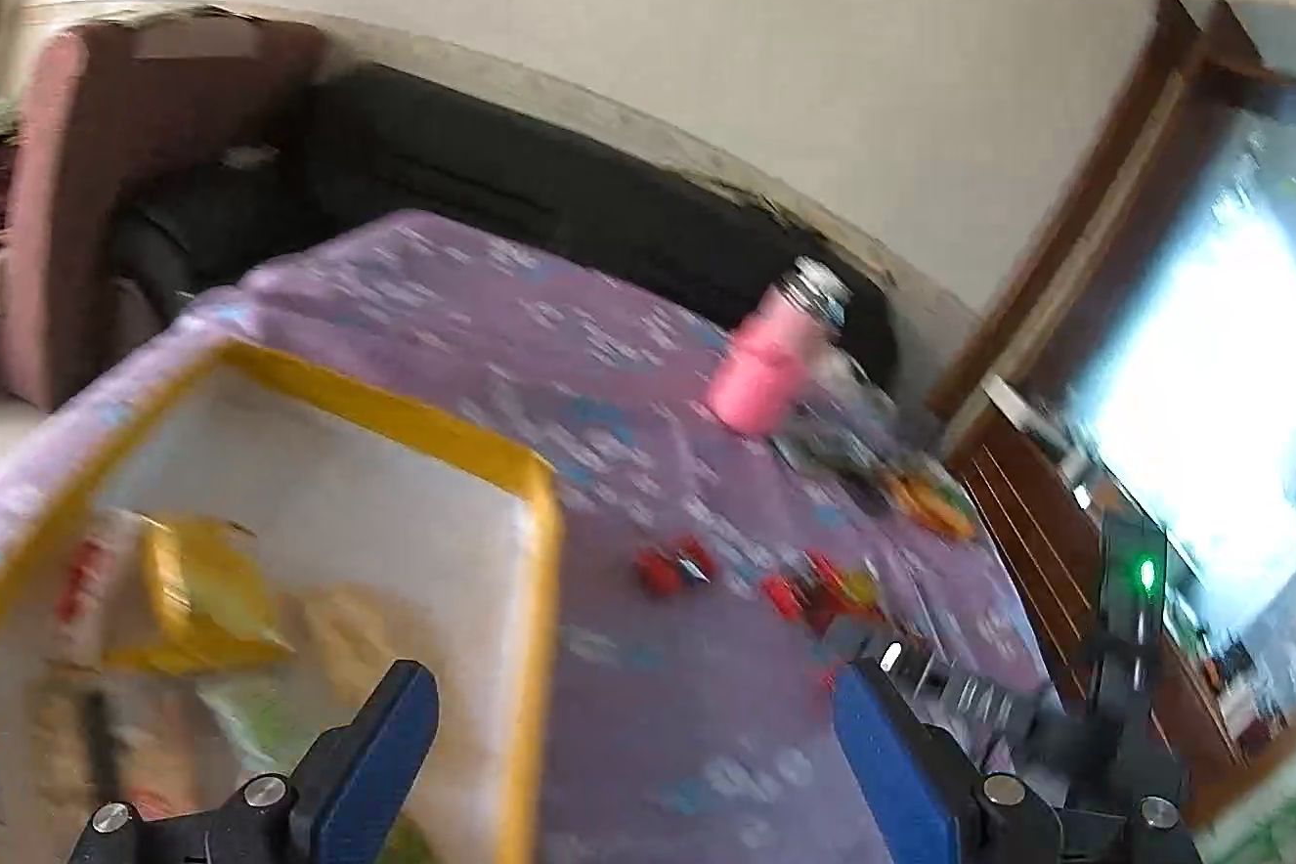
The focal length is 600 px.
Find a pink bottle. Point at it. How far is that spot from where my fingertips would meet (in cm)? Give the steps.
Where the fingertips would meet: pixel (634, 662), depth ≈ 13.1 cm
Pink bottle: pixel (774, 346), depth ≈ 56.2 cm
Ahead = object depth - fingertip depth = 56.2 - 13.1 = 43.1 cm
Right of the fingertips ≈ 13.5 cm
Down from the fingertips ≈ -18.9 cm
Straight-line distance = sqrt(ahead^2 + right^2 + down^2) = sqrt(43.1^2 + 13.5^2 + (-18.9)^2) = 49.0 cm
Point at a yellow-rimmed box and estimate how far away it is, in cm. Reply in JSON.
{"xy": [357, 483], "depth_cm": 31.8}
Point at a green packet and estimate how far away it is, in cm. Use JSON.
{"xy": [270, 734], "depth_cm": 18.1}
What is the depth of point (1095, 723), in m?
0.149
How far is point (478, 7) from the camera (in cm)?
126.2
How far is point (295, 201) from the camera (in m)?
1.224
